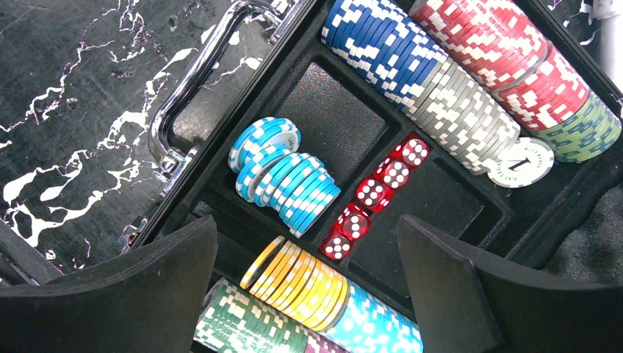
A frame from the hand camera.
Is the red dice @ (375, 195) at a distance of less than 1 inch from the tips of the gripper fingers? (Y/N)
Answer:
N.
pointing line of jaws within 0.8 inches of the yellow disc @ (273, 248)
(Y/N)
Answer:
N.
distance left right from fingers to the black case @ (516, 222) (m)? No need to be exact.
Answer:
Right: 0.14 meters.
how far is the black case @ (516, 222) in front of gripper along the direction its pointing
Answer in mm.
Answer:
Around 32 millimeters.
